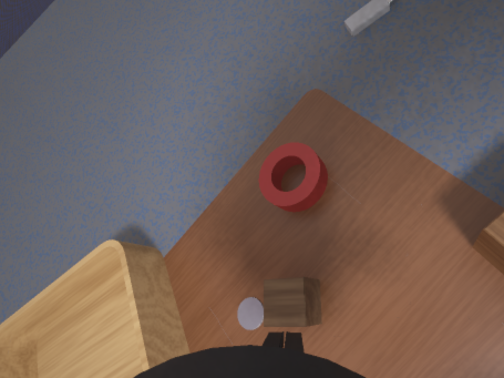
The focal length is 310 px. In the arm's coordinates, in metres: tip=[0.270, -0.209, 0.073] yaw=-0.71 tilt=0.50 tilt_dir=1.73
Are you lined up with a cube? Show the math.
Cube: at (291, 302)
Going straight down, the gripper lands at: (334, 325)
Offset right in the picture ~ -0.019 m
Offset up in the picture ~ 0.016 m
Picture right, in the arm's axes = (cos(yaw), sin(yaw)) = (cos(-0.71), sin(-0.71)) = (0.758, -0.652)
Picture up, in the arm's axes = (-sin(yaw), cos(yaw)) = (0.652, 0.758)
Move = offset right * picture right + offset up * picture up = -0.019 * (0.758, -0.652) + 0.016 * (0.652, 0.758) = (-0.004, 0.025) m
New position = tip + move = (0.270, -0.209) + (-0.004, 0.025) = (0.266, -0.184) m
Distance to move = sqrt((-0.004)**2 + 0.025**2) = 0.025 m
Lined up (within 0.02 m)? 0.025 >= 0.02, so no
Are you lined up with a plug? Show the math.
Plug: at (371, 11)
Going straight down, the gripper lands at: (334, 325)
Offset right in the picture ~ 0.047 m
Offset up in the picture ~ 0.266 m
Picture right, in the arm's axes = (cos(yaw), sin(yaw)) = (cos(-0.71), sin(-0.71)) = (0.758, -0.652)
Picture up, in the arm's axes = (-sin(yaw), cos(yaw)) = (0.652, 0.758)
Move = offset right * picture right + offset up * picture up = 0.047 * (0.758, -0.652) + 0.266 * (0.652, 0.758) = (0.209, 0.171) m
New position = tip + move = (0.270, -0.209) + (0.209, 0.171) = (0.479, -0.038) m
Distance to move = sqrt(0.209**2 + 0.171**2) = 0.270 m
Lined up (within 0.02 m)? 0.270 >= 0.02, so no
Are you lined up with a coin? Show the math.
Coin: at (250, 313)
Going straight down, the gripper lands at: (334, 325)
Offset right in the picture ~ -0.071 m
Offset up in the picture ~ 0.007 m
Picture right, in the arm's axes = (cos(yaw), sin(yaw)) = (cos(-0.71), sin(-0.71)) = (0.758, -0.652)
Picture up, in the arm's axes = (-sin(yaw), cos(yaw)) = (0.652, 0.758)
Move = offset right * picture right + offset up * picture up = -0.071 * (0.758, -0.652) + 0.007 * (0.652, 0.758) = (-0.049, 0.052) m
New position = tip + move = (0.270, -0.209) + (-0.049, 0.052) = (0.221, -0.157) m
Distance to move = sqrt((-0.049)**2 + 0.052**2) = 0.071 m
Lined up (within 0.02 m)? 0.071 >= 0.02, so no
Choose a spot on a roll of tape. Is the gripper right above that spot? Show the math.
Roll of tape: at (280, 167)
Going straight down, the gripper lands at: (334, 325)
Offset right in the picture ~ -0.042 m
Offset up in the picture ~ 0.129 m
Picture right, in the arm's axes = (cos(yaw), sin(yaw)) = (cos(-0.71), sin(-0.71)) = (0.758, -0.652)
Picture up, in the arm's axes = (-sin(yaw), cos(yaw)) = (0.652, 0.758)
Move = offset right * picture right + offset up * picture up = -0.042 * (0.758, -0.652) + 0.129 * (0.652, 0.758) = (0.052, 0.125) m
New position = tip + move = (0.270, -0.209) + (0.052, 0.125) = (0.322, -0.084) m
Distance to move = sqrt(0.052**2 + 0.125**2) = 0.135 m
Lined up (within 0.02 m)? 0.135 >= 0.02, so no
